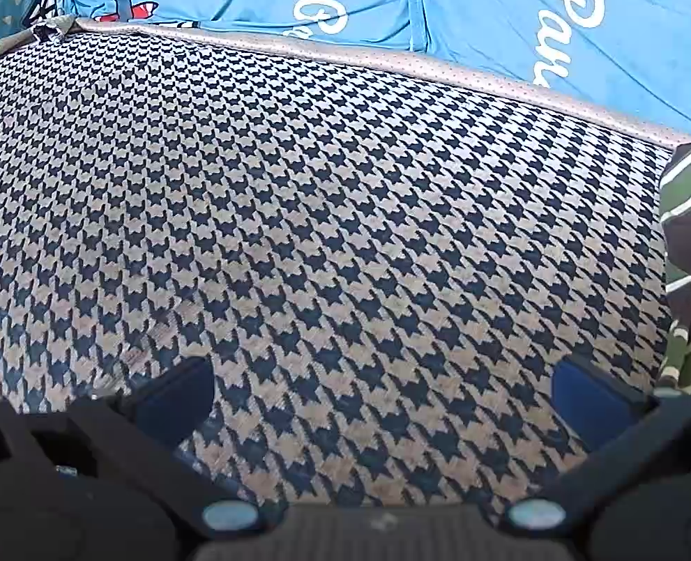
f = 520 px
Q: Pick the farther one: the surface at 443,228 or the surface at 496,97.
A: The surface at 496,97
Q: At what distance from the camera does the surface at 452,452 appear? No need to be exact.
A: ~23 cm
Q: Is the surface at 266,2 less than 110 cm from the camera?
A: Yes
Q: Quick one: depth of the surface at 53,330? No need to be exact.
A: ~28 cm
Q: what is distance of the surface at 453,382 to the camera
No need to be exact.
A: ~26 cm
Q: How far from the camera would you say the surface at 242,241 is? No need to be exact.
A: ~35 cm
